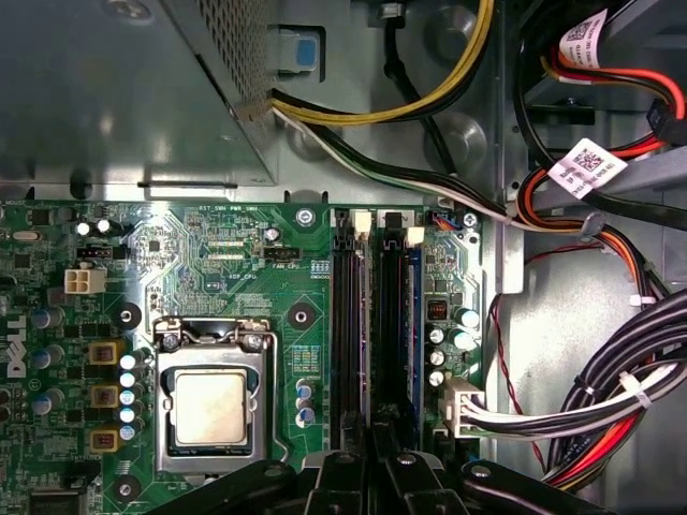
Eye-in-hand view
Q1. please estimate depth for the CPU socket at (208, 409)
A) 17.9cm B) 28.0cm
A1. A)

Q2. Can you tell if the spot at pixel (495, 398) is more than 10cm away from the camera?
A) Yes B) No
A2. A)

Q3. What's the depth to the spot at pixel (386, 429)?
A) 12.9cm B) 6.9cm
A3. A)

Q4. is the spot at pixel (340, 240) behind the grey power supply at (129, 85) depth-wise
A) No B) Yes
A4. B)

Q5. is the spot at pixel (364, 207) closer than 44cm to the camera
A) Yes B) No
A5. A)

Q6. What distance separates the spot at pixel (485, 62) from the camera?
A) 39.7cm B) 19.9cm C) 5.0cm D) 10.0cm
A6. B)

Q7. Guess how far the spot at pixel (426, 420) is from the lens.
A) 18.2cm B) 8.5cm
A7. A)

